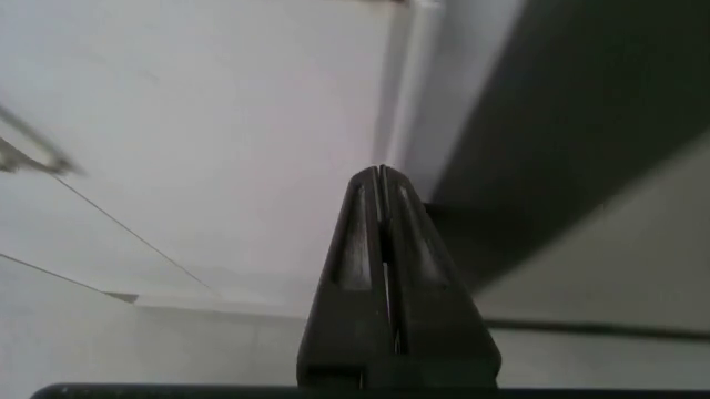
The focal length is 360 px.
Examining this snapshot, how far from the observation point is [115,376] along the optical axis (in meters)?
0.722

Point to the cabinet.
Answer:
(222, 132)
